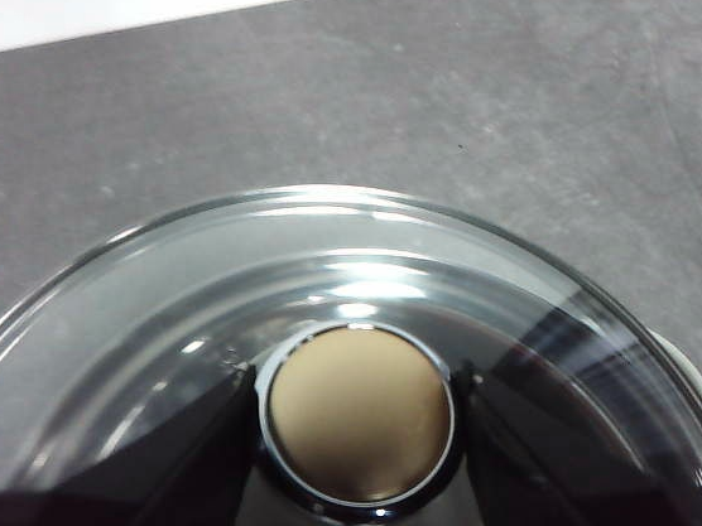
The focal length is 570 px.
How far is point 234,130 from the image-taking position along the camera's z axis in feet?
1.62

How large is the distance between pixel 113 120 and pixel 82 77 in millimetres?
72

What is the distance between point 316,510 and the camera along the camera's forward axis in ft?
0.36

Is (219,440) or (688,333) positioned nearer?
(219,440)

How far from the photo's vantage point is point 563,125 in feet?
1.73

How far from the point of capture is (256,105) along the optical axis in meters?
0.52

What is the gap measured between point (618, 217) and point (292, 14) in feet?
1.28

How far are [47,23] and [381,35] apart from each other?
322mm

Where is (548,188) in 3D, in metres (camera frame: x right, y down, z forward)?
(0.164, -0.062, 0.477)

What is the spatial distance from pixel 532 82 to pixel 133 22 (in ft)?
1.32

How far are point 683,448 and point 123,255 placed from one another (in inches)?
6.75

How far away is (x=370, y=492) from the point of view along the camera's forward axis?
0.11 meters

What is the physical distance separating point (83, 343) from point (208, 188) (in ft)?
0.98

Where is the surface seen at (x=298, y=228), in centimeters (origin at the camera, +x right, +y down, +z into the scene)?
(-1.7, -1.1, 18.6)

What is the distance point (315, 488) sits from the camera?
0.11 metres

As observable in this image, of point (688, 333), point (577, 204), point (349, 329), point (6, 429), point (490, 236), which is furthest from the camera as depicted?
point (577, 204)

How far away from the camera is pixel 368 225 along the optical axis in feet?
0.62

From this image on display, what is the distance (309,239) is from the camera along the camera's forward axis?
18.5 centimetres

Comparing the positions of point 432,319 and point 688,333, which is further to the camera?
point 688,333

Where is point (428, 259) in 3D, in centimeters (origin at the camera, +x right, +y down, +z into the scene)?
(2.5, -0.1, 18.3)

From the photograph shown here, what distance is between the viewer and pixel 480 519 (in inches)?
4.92

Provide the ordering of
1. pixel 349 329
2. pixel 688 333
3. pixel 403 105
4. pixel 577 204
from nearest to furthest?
pixel 349 329, pixel 688 333, pixel 577 204, pixel 403 105

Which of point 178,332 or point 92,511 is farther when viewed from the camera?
point 178,332
